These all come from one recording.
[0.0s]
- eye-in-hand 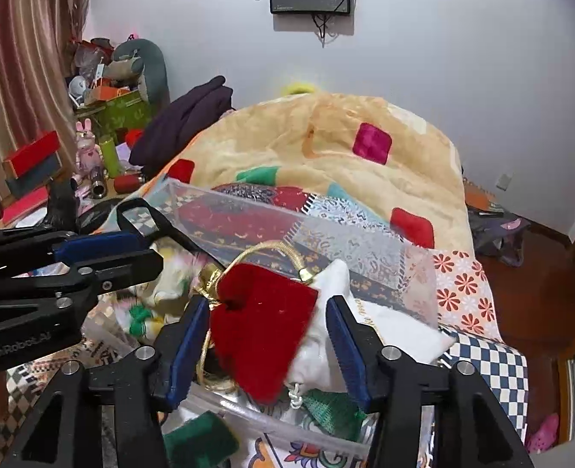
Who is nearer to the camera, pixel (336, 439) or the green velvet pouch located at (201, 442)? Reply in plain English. Pixel (336, 439) sits closer.
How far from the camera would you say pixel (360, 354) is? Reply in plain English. Close to 8.2 centimeters.
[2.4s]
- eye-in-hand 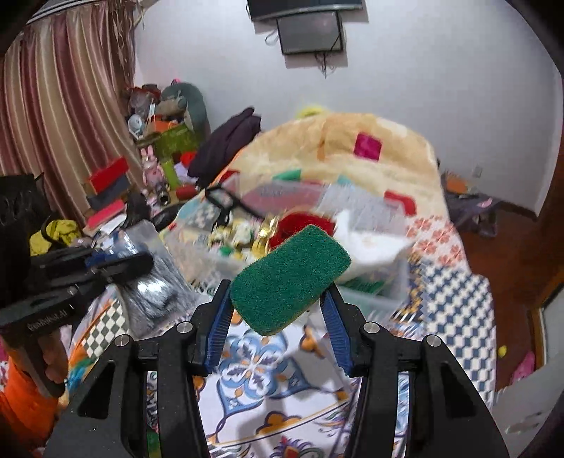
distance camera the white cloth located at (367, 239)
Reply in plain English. Its depth is about 20.6 centimeters.
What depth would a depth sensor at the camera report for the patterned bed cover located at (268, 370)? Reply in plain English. I'd say 18.4 centimeters.
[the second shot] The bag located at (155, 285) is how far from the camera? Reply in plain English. I'd say 14.4 centimeters.
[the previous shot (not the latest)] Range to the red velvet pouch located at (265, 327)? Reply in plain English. Estimated at 14.6 centimeters.
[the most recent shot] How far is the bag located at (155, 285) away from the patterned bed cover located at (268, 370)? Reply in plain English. Around 13.3 centimeters, point to point.
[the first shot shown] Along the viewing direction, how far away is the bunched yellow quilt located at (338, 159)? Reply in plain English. Its depth is about 53.7 centimeters.
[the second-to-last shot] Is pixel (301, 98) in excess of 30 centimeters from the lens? yep
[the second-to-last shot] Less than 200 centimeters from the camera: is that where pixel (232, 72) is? yep
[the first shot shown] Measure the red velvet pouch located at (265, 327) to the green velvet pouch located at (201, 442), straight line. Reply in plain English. Around 8.6 centimeters, point to point.
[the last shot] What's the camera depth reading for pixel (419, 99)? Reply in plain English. Roughly 96.0 centimeters.
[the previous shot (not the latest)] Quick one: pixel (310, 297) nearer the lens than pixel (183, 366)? nope
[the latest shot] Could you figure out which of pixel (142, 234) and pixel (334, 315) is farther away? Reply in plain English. Pixel (142, 234), it's more distant.
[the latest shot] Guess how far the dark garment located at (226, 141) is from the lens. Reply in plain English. 82.4 centimeters or so.
